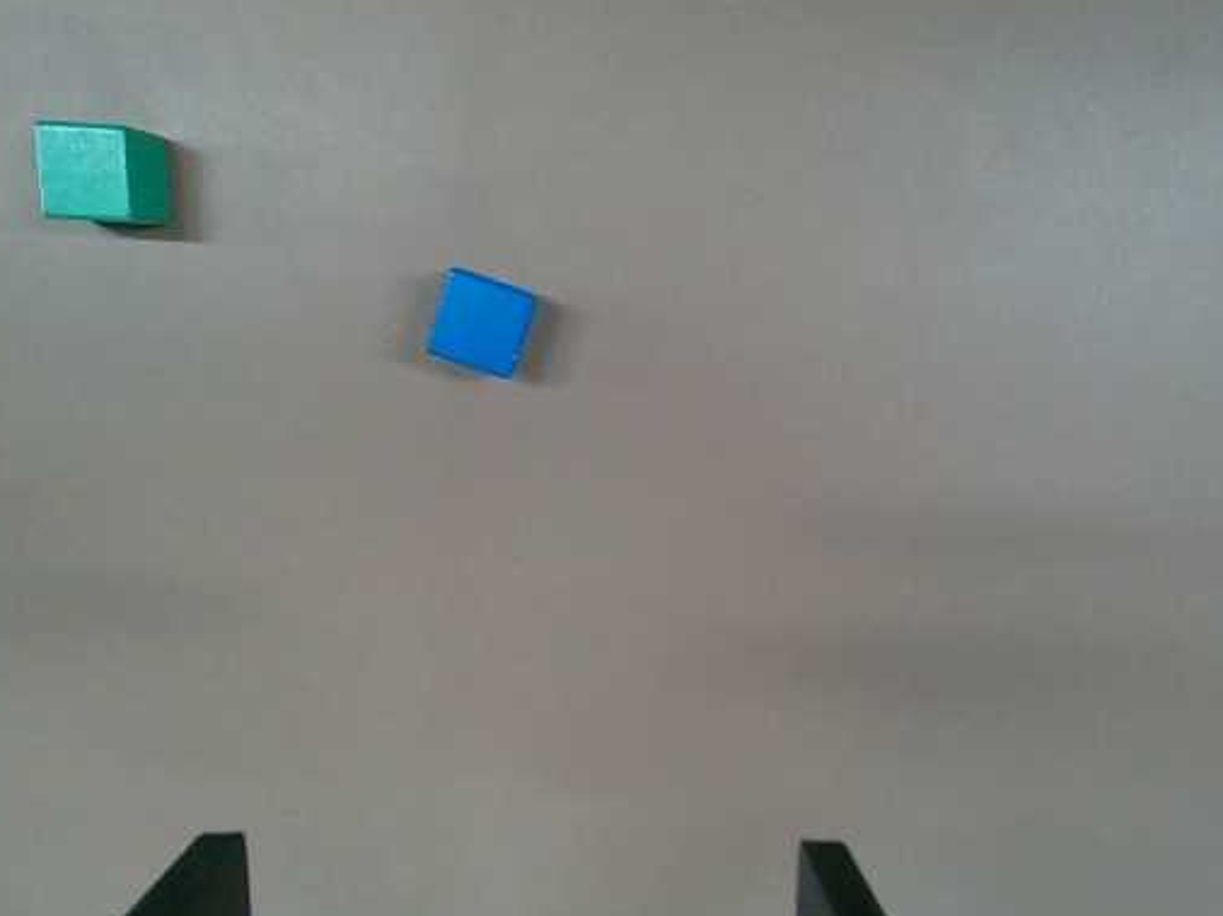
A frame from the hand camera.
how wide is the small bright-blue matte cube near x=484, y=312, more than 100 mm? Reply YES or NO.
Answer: NO
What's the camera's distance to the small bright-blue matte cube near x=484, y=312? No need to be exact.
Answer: 518 mm
